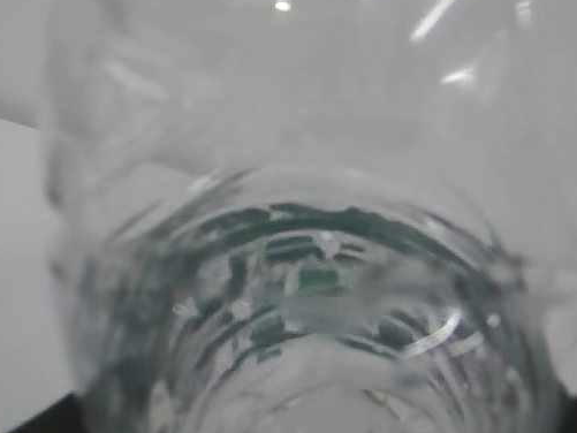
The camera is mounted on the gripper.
camera range to the spot at x=37, y=372: 31.4 cm.
camera range to the spot at x=409, y=13: 32.6 cm.
camera range to the spot at x=209, y=13: 34.2 cm.
camera range to the spot at x=328, y=25: 33.6 cm.
camera range to the spot at x=426, y=28: 33.0 cm.
